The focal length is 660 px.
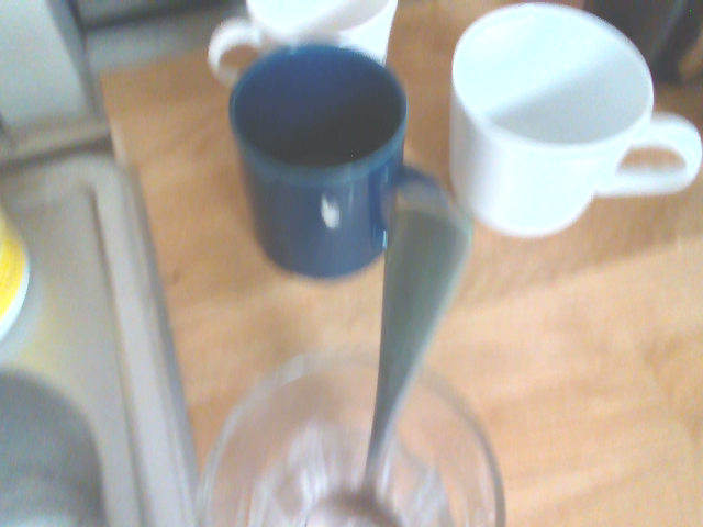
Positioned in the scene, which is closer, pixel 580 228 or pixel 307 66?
pixel 307 66

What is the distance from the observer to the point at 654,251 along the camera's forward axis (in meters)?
0.375

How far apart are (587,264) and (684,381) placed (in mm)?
77

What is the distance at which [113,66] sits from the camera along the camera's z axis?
0.552 m

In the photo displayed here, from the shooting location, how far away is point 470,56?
354 millimetres

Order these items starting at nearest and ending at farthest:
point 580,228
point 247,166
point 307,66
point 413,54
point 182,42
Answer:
point 247,166 → point 307,66 → point 580,228 → point 413,54 → point 182,42

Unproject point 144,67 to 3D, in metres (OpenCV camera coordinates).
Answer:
(-0.136, -0.124, 0.437)

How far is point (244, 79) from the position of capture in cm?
31.3

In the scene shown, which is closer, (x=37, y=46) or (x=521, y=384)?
(x=521, y=384)

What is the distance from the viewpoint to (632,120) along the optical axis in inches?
13.06

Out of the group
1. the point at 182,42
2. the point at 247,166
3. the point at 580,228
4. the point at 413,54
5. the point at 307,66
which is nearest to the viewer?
the point at 247,166

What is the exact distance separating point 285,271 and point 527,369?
0.137 metres

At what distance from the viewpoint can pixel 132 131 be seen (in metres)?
0.411

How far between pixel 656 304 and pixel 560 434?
0.094m

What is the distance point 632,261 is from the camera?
14.61 inches

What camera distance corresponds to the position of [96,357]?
0.336 m

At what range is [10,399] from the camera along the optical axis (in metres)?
0.325

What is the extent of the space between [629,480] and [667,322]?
0.089 m

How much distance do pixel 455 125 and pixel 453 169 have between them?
0.115ft

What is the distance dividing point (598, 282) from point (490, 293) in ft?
0.195

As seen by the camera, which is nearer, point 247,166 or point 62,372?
point 247,166

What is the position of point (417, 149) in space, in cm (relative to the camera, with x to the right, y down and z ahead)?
(4.0, -6.6, 40.8)

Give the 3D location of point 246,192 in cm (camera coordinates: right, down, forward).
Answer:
(-5.3, -3.2, 33.0)
